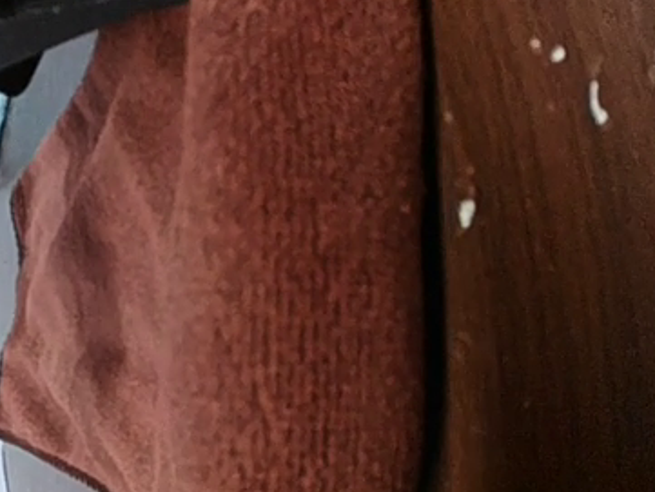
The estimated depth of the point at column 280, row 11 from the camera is 7.7 cm.
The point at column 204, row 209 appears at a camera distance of 7.7 cm.
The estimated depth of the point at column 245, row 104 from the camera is 7.7 cm.
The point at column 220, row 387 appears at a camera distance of 7.5 cm.
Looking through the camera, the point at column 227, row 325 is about 7.5 cm away.
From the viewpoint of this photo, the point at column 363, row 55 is 8.0 cm away.
